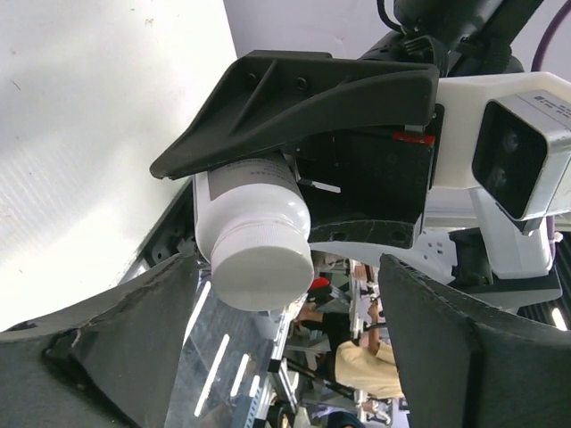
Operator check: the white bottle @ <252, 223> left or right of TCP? left
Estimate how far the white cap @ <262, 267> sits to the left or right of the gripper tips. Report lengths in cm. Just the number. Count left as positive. +0.8
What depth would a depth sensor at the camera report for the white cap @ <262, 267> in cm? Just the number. 12.8
